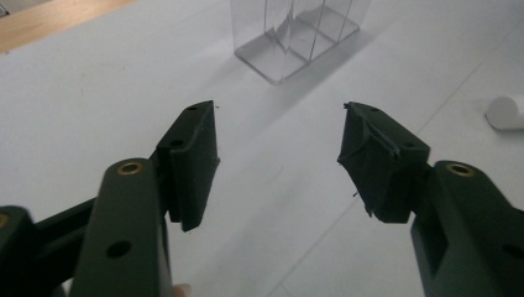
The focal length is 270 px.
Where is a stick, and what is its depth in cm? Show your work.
Pixel: (507, 111)
Edges: (504, 97), (504, 130)
Size in pixels = 130 - 97 = 33 px
True size ≈ 2.6 cm
Distance from the camera = focal length × true size / size in pixels = 270 × 2.6 / 33 = 21.3 cm
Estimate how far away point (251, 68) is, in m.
0.240
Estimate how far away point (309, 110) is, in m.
0.217
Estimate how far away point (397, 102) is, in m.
0.223
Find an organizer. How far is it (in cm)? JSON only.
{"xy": [297, 32], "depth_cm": 20.1}
